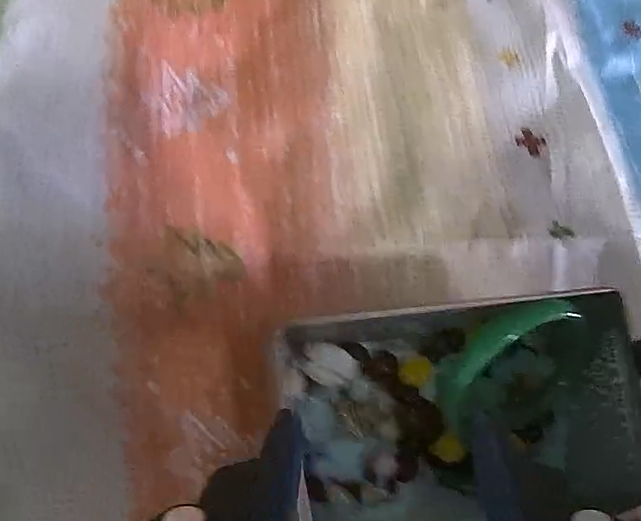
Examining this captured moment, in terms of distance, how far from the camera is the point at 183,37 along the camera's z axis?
25.0 cm

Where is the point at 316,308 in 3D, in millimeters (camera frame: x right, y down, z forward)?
(-2, 21, 229)

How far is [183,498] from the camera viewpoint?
188 millimetres

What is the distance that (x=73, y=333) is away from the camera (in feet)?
0.648

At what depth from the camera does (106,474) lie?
0.602 feet

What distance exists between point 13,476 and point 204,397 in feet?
0.301

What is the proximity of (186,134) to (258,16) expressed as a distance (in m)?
0.084

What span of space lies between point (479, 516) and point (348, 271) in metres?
0.129

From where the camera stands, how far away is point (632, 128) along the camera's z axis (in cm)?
30.7

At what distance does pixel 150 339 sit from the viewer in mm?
206

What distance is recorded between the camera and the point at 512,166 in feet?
0.894

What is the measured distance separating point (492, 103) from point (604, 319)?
0.150m

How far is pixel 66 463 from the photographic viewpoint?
181mm

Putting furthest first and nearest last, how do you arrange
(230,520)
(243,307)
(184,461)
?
(243,307)
(184,461)
(230,520)

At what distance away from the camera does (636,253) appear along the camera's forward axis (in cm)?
26.6

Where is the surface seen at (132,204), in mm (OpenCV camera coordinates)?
(-84, -26, 220)

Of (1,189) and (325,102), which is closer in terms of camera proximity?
(1,189)

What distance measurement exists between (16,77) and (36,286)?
4.43 inches

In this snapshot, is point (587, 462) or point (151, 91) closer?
point (587, 462)

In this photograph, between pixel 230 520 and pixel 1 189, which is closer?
pixel 230 520

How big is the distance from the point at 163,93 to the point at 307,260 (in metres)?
0.109

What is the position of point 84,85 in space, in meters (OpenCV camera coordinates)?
(-0.118, -0.087, 0.230)

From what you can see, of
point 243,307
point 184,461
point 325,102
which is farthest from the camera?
point 325,102
